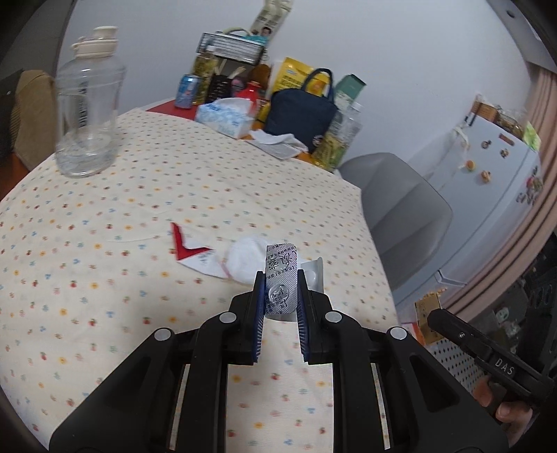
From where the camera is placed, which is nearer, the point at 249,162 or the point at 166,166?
the point at 166,166

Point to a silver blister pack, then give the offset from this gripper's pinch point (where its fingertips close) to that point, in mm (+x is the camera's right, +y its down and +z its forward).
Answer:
(280,279), offset (1, -4, -16)

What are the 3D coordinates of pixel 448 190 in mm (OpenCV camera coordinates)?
(950, -185, 912)

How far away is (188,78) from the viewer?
1.676ft

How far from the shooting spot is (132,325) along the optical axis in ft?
0.469

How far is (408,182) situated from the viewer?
677 mm

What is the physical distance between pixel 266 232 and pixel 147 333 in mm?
212

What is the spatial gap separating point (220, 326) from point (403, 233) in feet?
2.337

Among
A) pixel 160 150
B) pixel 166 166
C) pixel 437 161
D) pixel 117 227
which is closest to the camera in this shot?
pixel 117 227

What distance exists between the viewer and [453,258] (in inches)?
31.72

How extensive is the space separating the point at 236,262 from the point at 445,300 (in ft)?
4.969

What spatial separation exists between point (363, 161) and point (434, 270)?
2.360ft

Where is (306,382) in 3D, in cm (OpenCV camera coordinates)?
(2.9, 16.0, 17.1)

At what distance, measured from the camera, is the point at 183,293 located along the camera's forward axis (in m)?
0.193

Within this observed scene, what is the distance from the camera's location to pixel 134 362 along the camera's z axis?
46 millimetres

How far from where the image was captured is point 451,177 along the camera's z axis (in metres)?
0.867

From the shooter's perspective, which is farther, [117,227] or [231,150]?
[231,150]

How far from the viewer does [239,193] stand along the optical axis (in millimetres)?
351
